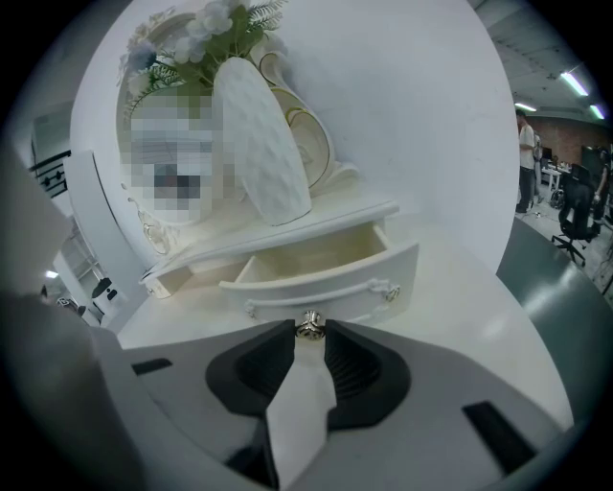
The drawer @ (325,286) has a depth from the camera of 0.11 m.
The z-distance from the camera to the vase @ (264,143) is 0.11 m.
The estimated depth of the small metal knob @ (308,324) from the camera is 0.11 m.
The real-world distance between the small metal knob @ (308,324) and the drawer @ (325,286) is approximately 0.03 m.
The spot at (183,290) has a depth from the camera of 0.33 m.
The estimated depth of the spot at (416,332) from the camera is 0.11 m.
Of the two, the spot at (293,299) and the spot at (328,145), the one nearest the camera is the spot at (293,299).
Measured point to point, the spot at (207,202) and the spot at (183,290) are 0.27 m apart.
